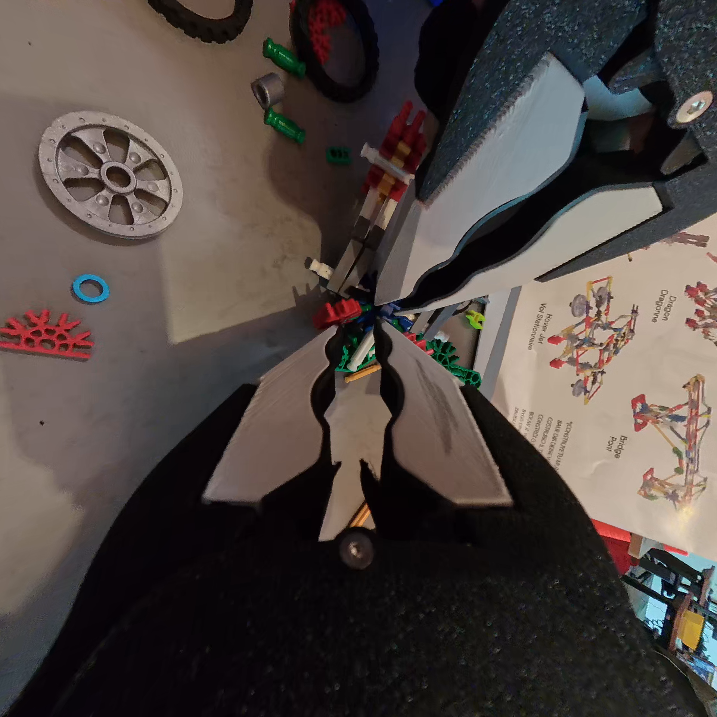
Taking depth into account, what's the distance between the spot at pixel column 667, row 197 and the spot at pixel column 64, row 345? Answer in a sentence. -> The spot at pixel column 667, row 197 and the spot at pixel column 64, row 345 are 20 centimeters apart.
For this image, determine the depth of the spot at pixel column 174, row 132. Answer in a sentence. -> From the viewpoint of this photo, the spot at pixel column 174, row 132 is 12 centimeters away.
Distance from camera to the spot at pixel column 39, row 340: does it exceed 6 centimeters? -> yes
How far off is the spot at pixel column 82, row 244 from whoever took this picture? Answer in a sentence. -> In camera coordinates, the spot at pixel column 82, row 244 has a depth of 11 centimeters.
